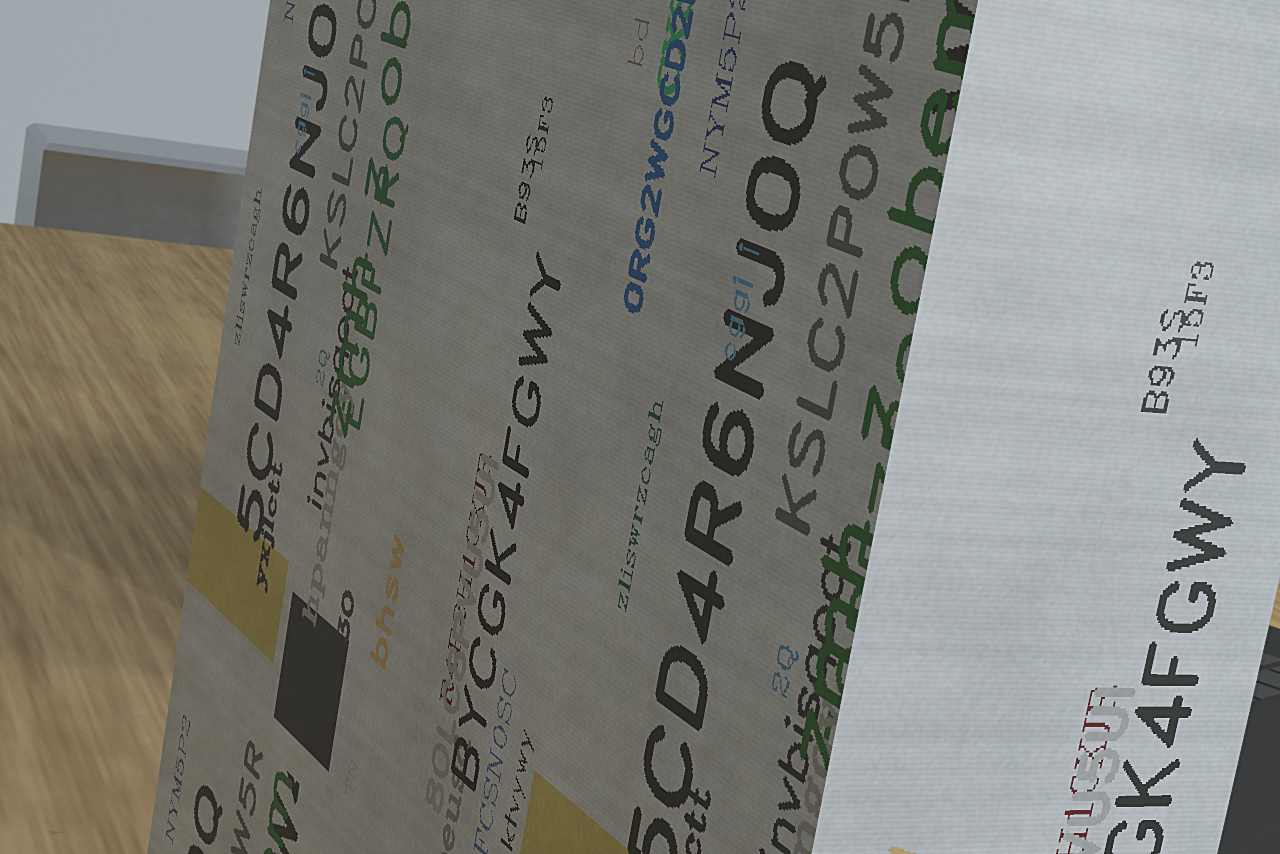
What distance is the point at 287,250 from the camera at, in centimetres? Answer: 42.9
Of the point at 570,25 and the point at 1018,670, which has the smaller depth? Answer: point at 1018,670
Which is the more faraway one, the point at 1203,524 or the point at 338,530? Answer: point at 338,530
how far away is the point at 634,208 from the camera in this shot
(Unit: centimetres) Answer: 33.0
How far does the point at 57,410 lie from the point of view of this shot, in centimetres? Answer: 99.6
